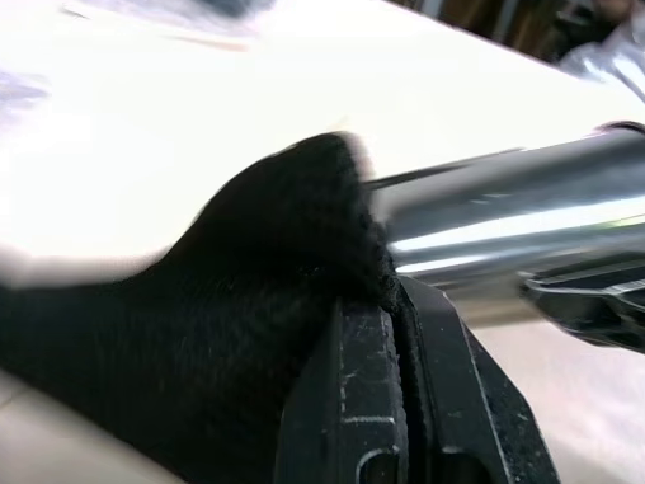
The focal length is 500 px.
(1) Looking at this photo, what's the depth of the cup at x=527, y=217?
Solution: About 13.5 cm.
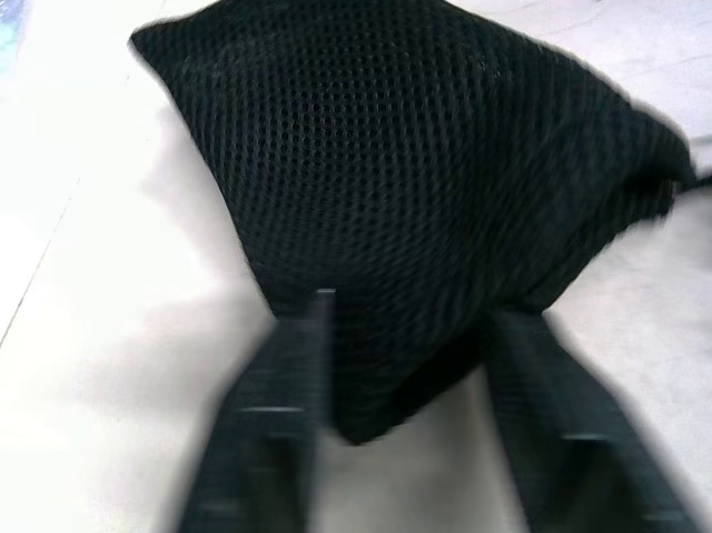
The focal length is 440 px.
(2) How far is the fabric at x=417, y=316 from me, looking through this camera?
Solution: About 9.1 cm.
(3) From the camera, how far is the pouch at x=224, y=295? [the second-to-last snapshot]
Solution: About 10.2 cm.
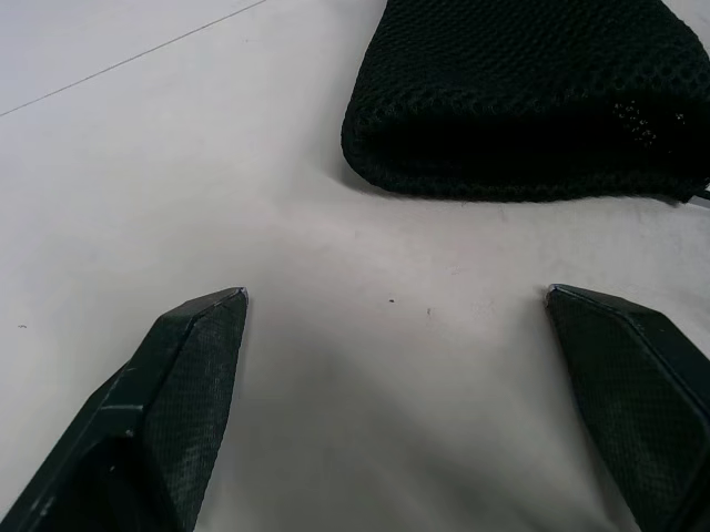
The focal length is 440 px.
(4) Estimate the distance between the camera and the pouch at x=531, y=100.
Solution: About 10.5 cm.
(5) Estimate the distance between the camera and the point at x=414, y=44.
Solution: About 12.8 cm.
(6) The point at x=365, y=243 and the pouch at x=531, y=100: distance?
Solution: About 5.3 cm.
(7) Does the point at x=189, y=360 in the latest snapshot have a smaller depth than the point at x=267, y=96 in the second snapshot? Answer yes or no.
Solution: Yes.
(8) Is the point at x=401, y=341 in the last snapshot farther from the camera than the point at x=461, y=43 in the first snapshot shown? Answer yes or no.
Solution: No.
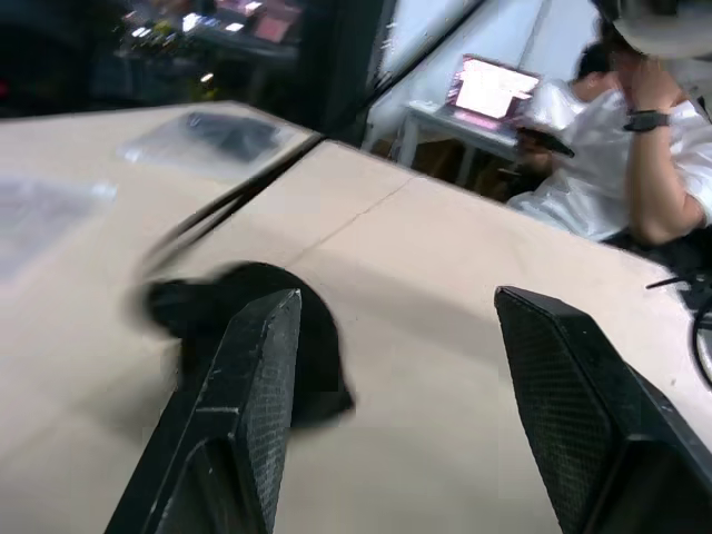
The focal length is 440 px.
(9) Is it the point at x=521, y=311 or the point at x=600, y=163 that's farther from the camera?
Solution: The point at x=600, y=163.
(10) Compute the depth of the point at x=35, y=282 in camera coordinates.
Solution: About 32.2 cm.
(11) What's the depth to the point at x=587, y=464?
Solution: About 6.4 cm.
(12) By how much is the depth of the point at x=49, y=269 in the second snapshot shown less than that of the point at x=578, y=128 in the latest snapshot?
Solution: 91.6 cm.
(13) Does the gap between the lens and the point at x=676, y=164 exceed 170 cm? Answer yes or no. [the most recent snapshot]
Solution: No.
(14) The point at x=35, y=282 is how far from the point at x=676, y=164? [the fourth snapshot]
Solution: About 108.7 cm.
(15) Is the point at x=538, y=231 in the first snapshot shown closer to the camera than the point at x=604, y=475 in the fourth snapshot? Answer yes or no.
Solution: No.
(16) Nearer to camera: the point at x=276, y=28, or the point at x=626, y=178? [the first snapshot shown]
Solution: The point at x=626, y=178.
